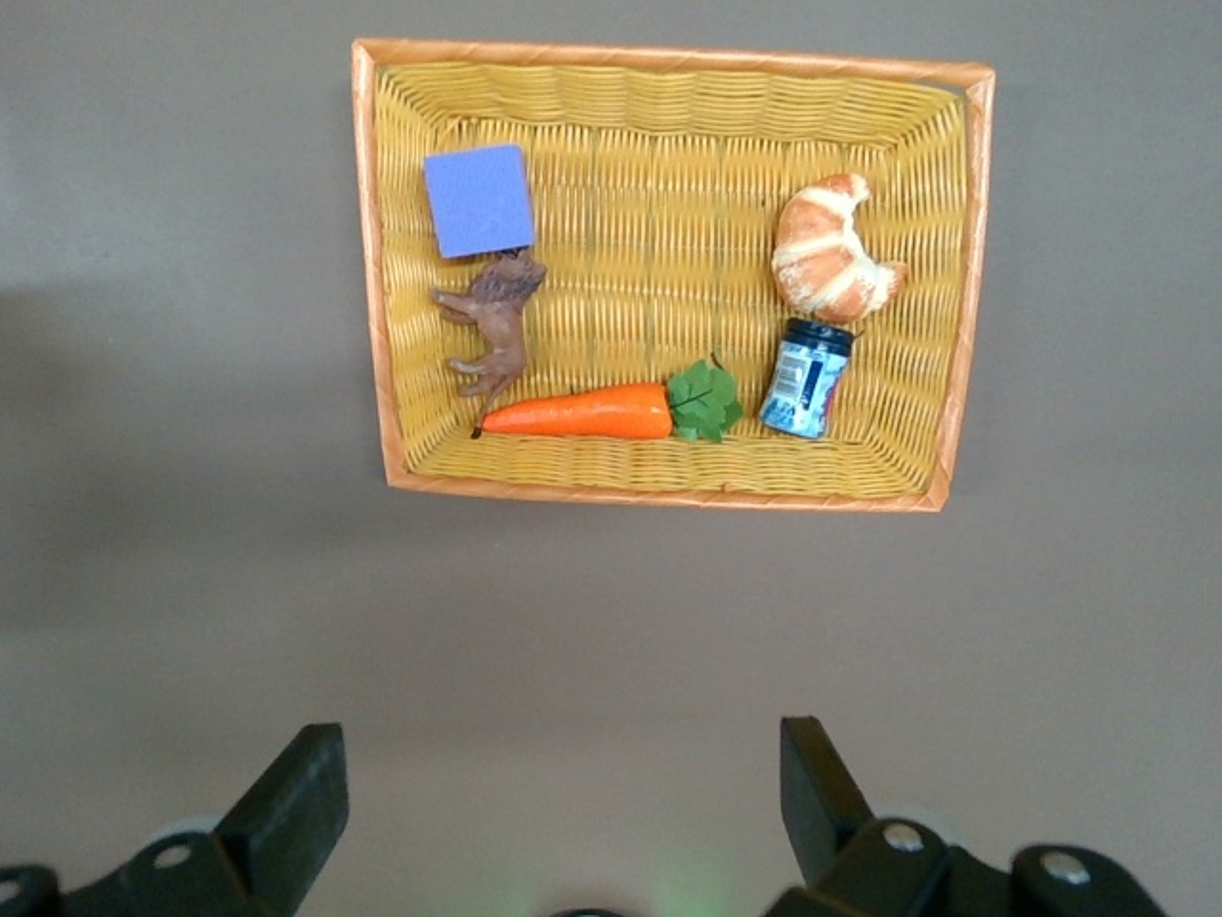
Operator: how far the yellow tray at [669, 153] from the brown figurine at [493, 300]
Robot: The vector from the yellow tray at [669, 153] to the brown figurine at [493, 300] has a length of 15.9 cm.
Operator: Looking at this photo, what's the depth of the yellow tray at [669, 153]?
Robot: The camera sees the yellow tray at [669, 153] at a depth of 51.2 cm.
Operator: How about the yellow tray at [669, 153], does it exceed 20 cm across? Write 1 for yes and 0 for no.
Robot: 1
